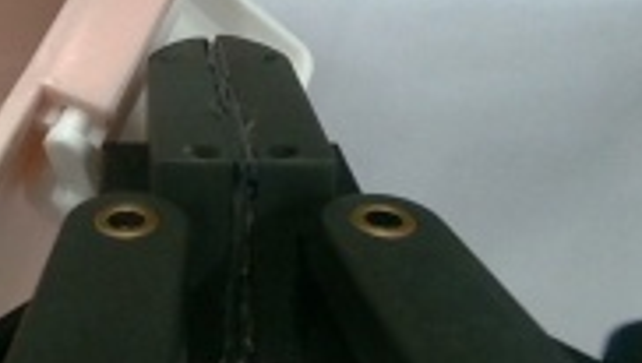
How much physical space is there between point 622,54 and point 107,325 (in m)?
0.256

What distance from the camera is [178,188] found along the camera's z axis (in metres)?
0.080

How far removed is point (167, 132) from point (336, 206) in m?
0.020

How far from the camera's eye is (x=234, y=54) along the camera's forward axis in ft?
0.334

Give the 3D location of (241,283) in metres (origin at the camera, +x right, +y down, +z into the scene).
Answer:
(-0.009, 0.011, 0.083)

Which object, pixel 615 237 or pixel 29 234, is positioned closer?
pixel 29 234

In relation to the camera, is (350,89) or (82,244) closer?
(82,244)

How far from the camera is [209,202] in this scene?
81 millimetres

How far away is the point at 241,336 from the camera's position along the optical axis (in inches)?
3.28

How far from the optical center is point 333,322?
7.8 centimetres

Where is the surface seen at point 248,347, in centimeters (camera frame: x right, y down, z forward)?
(-0.8, 1.8, 8.4)

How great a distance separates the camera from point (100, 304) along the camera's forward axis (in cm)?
6.2

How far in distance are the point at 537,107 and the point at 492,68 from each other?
1.9cm

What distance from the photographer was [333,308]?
2.93 inches

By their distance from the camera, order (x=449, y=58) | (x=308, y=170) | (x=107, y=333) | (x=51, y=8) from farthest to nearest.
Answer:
(x=449, y=58)
(x=51, y=8)
(x=308, y=170)
(x=107, y=333)

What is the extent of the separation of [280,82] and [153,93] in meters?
0.019

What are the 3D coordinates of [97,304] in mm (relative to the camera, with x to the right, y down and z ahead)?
(-19, 10, 62)

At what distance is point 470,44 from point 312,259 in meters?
0.204

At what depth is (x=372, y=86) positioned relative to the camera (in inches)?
9.91

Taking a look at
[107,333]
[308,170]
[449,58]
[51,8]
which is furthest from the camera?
[449,58]

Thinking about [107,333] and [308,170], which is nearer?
[107,333]

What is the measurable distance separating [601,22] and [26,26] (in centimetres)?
19.7

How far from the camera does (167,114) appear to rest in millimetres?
85
